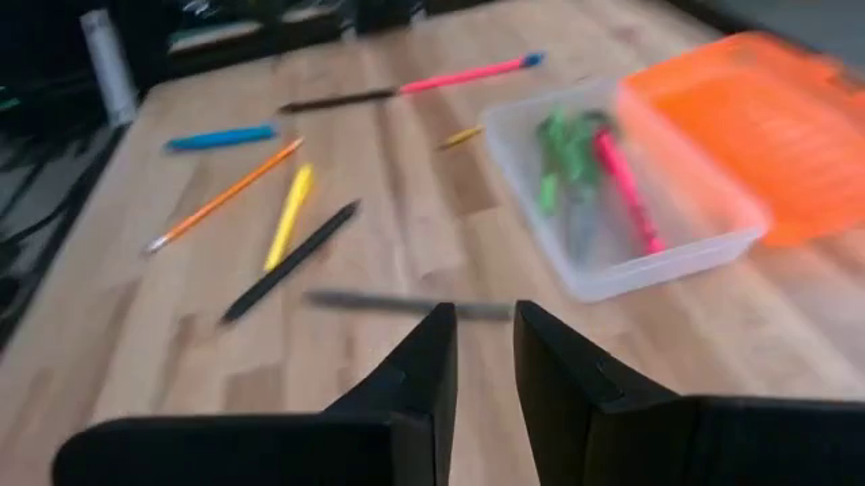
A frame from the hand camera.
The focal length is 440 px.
(1) In the picture, is moving to the pink pen near column 611, row 157 from the centre a move towards or away from the left edge?
Solution: away from
(2) Is the pink pen near column 611, row 157's pixel column index in the image higher than the yellow pen near column 302, row 182's?
Solution: yes
